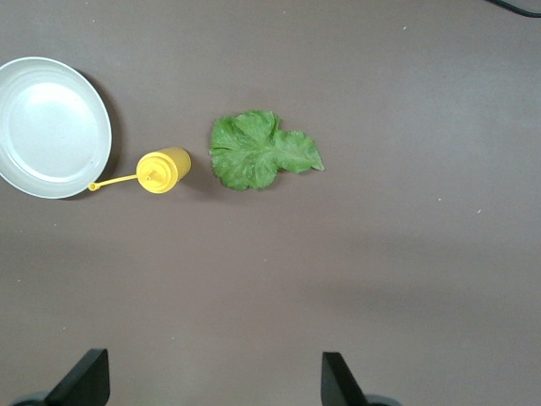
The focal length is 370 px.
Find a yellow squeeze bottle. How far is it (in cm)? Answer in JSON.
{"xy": [161, 169], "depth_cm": 40.8}
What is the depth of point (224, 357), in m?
0.639
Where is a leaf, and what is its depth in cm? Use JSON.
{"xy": [251, 150], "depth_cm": 53.6}
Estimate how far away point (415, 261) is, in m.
0.583
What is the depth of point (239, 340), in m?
0.630
